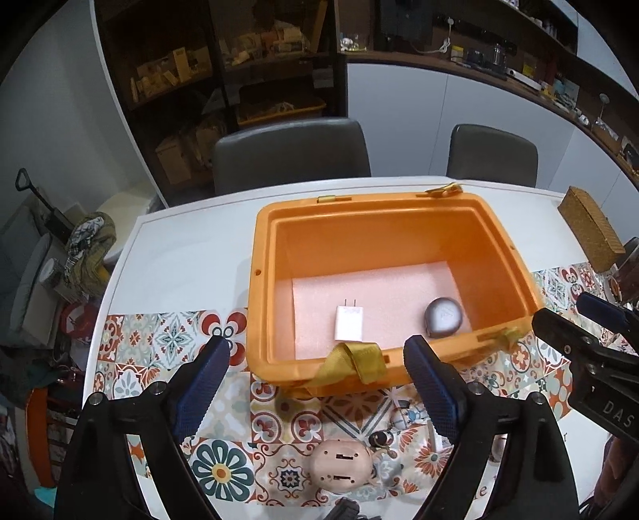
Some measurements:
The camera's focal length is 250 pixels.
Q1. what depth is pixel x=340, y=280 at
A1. 36.7 centimeters.

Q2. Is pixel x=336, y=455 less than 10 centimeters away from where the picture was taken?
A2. No.

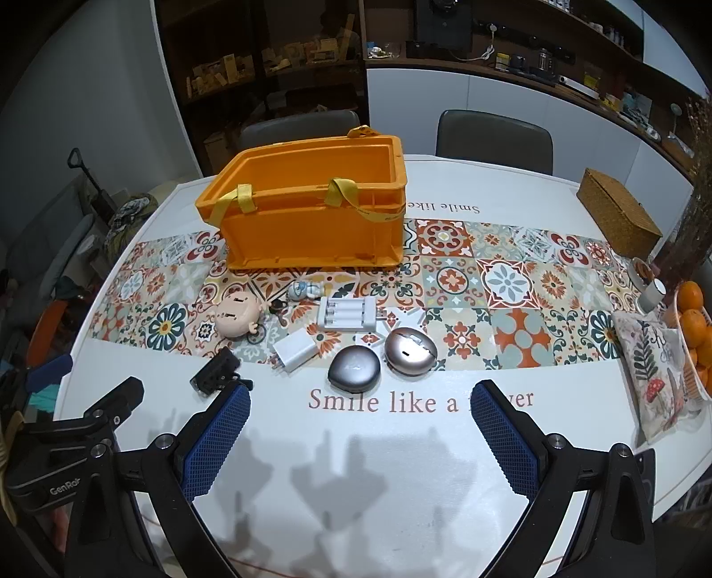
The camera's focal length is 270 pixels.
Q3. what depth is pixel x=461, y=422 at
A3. 27.7 centimeters.

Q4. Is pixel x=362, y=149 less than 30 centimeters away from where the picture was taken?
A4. No.

